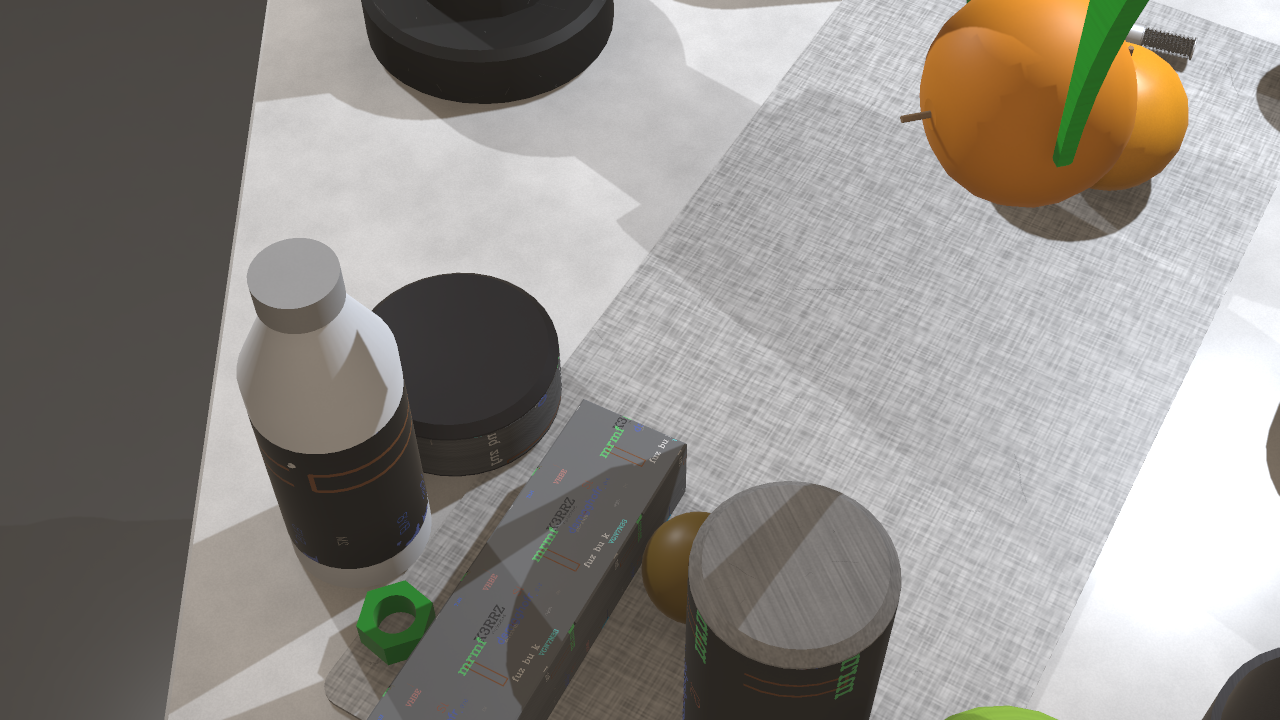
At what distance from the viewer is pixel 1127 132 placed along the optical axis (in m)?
0.540

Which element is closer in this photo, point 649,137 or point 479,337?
point 479,337

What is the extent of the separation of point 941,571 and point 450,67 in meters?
0.333

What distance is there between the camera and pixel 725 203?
76.1 cm

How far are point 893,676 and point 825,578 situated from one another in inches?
5.14

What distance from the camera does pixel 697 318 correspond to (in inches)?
28.38

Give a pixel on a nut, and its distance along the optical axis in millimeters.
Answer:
(387,606), 629 millimeters

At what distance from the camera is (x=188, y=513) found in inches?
66.60

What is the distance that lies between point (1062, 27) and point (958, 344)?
0.211 m

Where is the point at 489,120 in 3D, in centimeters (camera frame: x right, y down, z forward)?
(-7.3, -11.6, 79.7)

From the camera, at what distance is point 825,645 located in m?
0.491

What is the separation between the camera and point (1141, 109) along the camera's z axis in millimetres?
717

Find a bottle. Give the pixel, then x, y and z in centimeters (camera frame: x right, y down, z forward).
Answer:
[332, 419], at (-10.3, 2.0, 55.3)

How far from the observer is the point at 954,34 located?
54.2 cm

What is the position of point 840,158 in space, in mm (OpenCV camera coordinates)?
(95, -95, 778)

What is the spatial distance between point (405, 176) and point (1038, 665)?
0.363m

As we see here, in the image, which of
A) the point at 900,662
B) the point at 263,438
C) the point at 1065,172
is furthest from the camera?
the point at 900,662

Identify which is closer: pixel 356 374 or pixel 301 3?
pixel 356 374

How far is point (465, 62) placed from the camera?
777mm
